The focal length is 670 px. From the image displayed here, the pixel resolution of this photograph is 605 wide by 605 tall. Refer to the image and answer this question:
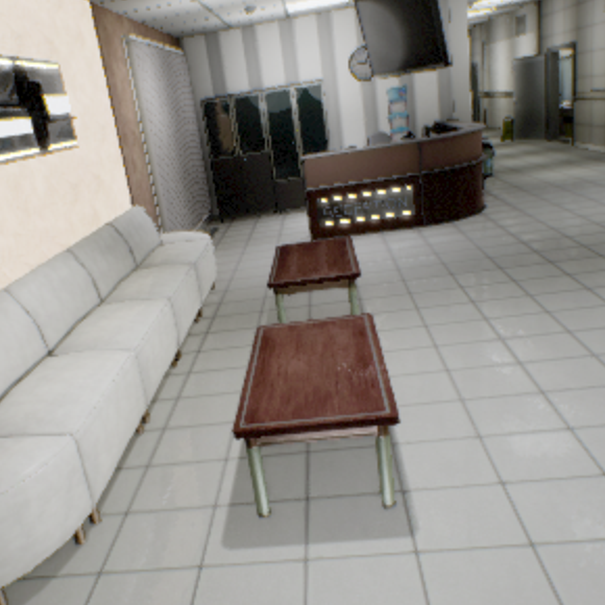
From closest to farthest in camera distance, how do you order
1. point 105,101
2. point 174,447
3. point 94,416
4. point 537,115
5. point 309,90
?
1. point 94,416
2. point 174,447
3. point 105,101
4. point 309,90
5. point 537,115

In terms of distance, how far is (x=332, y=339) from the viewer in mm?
4263

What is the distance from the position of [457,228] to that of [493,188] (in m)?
3.07

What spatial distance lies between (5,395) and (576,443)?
325 centimetres

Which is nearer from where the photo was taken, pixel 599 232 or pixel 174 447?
pixel 174 447

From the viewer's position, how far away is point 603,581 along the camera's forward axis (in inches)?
107

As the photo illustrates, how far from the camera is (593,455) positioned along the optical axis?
3.62m

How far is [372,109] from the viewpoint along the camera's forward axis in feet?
41.3

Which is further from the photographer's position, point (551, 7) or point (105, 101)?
point (551, 7)

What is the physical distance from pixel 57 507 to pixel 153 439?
4.50 ft

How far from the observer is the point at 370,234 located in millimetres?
9814

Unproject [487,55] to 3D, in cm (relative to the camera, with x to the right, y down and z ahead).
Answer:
(588, -795, 2304)

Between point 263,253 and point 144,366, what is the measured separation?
5.20 metres

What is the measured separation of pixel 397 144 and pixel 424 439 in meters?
6.15

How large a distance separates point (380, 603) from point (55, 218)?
167 inches

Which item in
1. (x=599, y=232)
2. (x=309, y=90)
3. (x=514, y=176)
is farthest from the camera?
(x=514, y=176)

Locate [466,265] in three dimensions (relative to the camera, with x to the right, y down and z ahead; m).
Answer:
(1.75, -0.37, 7.53)

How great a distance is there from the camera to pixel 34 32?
5681 millimetres

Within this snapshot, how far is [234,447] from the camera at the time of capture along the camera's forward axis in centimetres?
414

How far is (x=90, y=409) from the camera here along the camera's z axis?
3507mm

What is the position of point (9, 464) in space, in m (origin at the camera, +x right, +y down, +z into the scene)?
(-1.36, 0.75, 2.93)

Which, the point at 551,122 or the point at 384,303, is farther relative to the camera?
the point at 551,122

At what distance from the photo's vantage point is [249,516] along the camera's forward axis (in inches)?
134
